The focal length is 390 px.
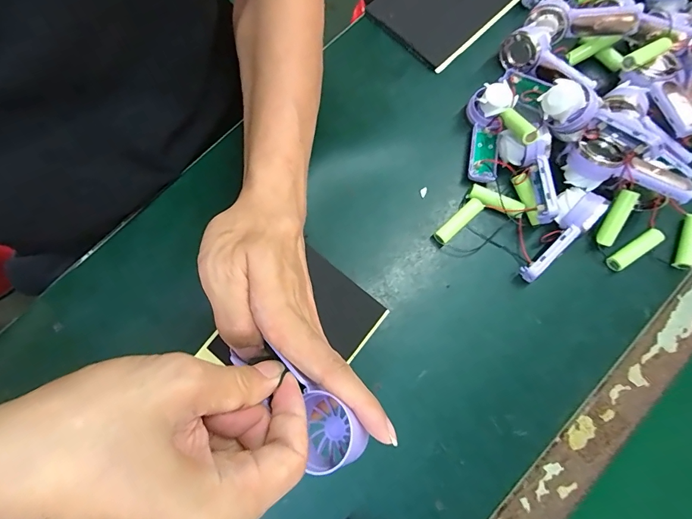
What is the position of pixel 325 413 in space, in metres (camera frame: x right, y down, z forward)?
(-0.013, 0.090, 0.229)

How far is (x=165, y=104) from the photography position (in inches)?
11.78

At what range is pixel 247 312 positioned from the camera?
214mm

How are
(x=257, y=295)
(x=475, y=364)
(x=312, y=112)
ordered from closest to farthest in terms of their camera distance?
(x=257, y=295)
(x=312, y=112)
(x=475, y=364)

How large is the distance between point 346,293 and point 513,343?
0.150m

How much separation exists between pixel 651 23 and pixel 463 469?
1.496 ft

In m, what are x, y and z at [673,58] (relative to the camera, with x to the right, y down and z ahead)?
(0.309, -0.192, 0.399)

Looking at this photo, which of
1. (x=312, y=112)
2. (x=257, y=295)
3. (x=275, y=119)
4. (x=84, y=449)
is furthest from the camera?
(x=312, y=112)

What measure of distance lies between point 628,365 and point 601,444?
0.071m

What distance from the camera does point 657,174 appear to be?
0.345 metres

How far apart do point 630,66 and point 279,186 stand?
35.0 cm

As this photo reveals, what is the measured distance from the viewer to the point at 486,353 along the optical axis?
0.346 meters

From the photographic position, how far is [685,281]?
371 millimetres

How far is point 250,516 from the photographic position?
149mm

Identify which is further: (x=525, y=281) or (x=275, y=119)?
(x=525, y=281)

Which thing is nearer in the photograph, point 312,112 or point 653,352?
point 312,112

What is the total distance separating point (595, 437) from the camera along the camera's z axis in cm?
33.9

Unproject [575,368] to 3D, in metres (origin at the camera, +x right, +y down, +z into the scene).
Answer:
(0.196, 0.094, 0.354)

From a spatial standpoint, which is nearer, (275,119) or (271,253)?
(271,253)

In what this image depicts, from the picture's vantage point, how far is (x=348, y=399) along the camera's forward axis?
20.5 cm

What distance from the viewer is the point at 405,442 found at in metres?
0.327

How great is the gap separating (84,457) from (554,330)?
355mm

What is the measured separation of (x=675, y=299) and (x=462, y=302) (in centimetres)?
18.8
